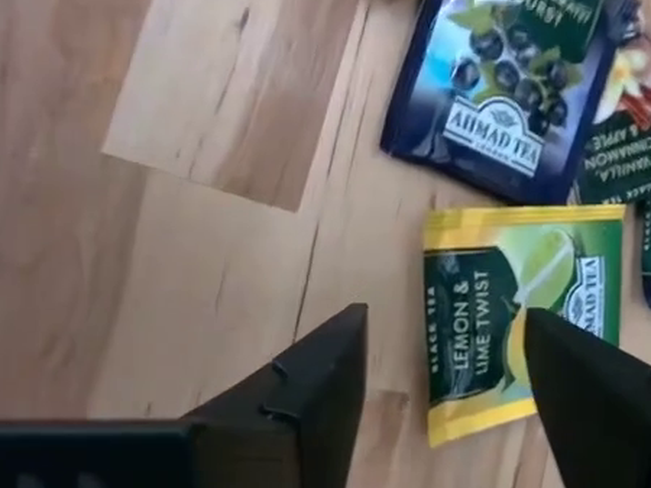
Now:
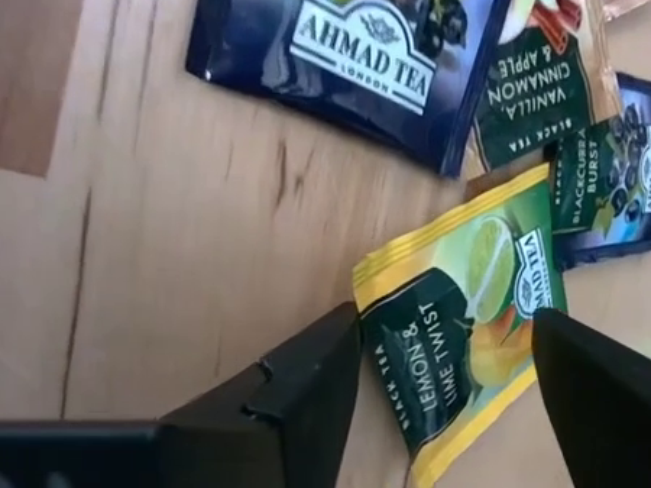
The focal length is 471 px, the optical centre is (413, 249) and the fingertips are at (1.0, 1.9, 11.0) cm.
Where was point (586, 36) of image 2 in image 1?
out of view
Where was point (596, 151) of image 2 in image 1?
out of view
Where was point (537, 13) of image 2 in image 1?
[625, 100]
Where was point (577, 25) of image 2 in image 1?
out of view
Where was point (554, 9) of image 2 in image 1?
[639, 96]
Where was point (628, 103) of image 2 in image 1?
out of view
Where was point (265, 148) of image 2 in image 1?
[422, 197]
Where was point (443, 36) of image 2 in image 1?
[549, 121]
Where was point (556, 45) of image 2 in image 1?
[641, 124]
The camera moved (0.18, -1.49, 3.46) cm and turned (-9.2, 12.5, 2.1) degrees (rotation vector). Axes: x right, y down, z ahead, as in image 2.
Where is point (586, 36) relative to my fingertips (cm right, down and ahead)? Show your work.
Same point in image 1: out of view, so can't triangulate
Depth by eye ~ 13.3 cm
Right of the camera = (x - centre x) * depth / focal length = (586 - 413) * 13.3 / 471 = 4.9 cm
Down from the camera = (y - centre y) * depth / focal length = (36 - 249) * 13.3 / 471 = -6.0 cm
Offset = (right, down, depth) - fingertips = (4.9, -6.0, 13.3) - (1.0, 1.9, 11.0) = (3.9, -7.9, 2.3) cm
Would the fingertips close on that exact spot? no
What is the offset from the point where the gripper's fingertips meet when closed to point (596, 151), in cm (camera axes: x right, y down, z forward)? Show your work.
Same point in image 1: out of view, so can't triangulate
Depth by eye ~ 15.3 cm
Right of the camera = (x - centre x) * depth / focal length = (596 - 413) * 15.3 / 471 = 5.9 cm
Down from the camera = (y - centre y) * depth / focal length = (151 - 249) * 15.3 / 471 = -3.2 cm
Offset = (right, down, depth) - fingertips = (5.9, -3.2, 15.3) - (1.0, 1.9, 11.0) = (4.9, -5.1, 4.3) cm
Would the fingertips close on that exact spot? no
